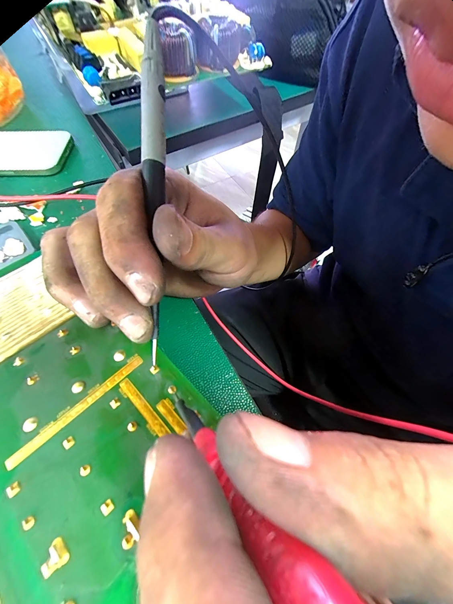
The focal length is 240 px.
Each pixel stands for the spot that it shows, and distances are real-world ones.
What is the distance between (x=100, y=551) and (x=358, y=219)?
283mm

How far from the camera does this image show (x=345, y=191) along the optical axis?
0.783 ft

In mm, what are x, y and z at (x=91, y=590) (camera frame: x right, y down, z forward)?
(-35, 75, 63)

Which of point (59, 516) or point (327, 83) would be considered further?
point (327, 83)

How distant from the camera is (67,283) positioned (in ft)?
0.313

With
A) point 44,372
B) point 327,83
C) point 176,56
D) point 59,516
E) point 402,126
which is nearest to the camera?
point 59,516

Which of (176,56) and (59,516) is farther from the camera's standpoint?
(176,56)

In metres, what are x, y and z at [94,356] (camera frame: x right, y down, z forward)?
(-0.053, 0.022, 0.097)

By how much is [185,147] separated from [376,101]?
0.780ft

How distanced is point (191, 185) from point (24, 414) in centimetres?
11.8

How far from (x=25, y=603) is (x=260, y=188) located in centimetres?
48.1

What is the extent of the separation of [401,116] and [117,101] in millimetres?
243

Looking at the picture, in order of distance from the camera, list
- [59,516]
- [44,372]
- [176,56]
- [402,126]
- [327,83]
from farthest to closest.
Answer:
[176,56] → [327,83] → [402,126] → [44,372] → [59,516]

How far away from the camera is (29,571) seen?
0.211 ft

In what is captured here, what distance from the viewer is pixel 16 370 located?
0.305 feet

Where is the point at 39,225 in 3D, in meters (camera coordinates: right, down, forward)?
(-0.168, -0.068, 0.218)

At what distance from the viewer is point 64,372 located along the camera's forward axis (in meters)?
0.093

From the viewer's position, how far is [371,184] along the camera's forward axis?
0.209 m

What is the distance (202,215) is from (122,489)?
11.8cm

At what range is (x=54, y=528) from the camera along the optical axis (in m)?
0.069

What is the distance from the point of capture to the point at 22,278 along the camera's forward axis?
0.115 meters

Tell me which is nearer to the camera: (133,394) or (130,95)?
(133,394)

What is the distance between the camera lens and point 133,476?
76 millimetres
